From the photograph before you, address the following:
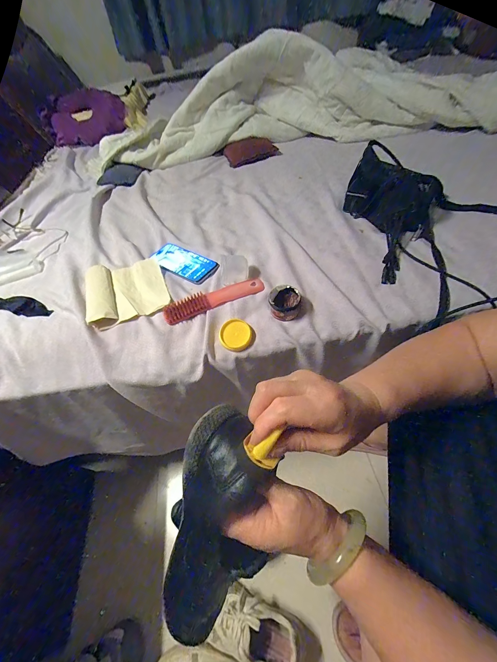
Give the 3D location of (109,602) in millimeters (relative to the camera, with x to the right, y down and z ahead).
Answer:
(-308, 603, 576)

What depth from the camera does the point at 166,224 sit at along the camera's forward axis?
2.235ft

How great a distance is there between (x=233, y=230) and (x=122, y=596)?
2.900 feet

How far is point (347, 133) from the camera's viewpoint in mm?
890

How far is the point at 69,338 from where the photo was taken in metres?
0.452

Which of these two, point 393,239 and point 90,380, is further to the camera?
point 393,239

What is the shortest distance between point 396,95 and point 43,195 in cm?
117.2

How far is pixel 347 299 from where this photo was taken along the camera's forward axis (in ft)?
1.560

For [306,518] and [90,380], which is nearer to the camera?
[306,518]

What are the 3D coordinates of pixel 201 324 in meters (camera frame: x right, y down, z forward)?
(-0.086, -0.012, 0.469)

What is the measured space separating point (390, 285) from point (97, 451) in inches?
28.59

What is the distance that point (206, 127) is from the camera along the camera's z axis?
2.882 ft

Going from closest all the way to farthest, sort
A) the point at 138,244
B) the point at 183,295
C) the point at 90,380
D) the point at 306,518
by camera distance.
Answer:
1. the point at 306,518
2. the point at 90,380
3. the point at 183,295
4. the point at 138,244

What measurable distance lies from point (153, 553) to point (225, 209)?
929 mm

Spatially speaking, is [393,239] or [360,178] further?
[360,178]

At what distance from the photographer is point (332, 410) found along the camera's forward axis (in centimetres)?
20.5

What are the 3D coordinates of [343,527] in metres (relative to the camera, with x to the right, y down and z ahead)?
(0.087, 0.180, 0.238)

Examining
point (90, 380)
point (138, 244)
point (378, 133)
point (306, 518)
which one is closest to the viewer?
point (306, 518)

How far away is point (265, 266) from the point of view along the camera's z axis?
0.537m

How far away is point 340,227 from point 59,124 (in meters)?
1.316

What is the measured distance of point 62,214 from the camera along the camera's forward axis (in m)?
0.760

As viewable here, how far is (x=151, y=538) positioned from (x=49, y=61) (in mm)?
1768

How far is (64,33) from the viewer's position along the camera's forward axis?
111.4 centimetres
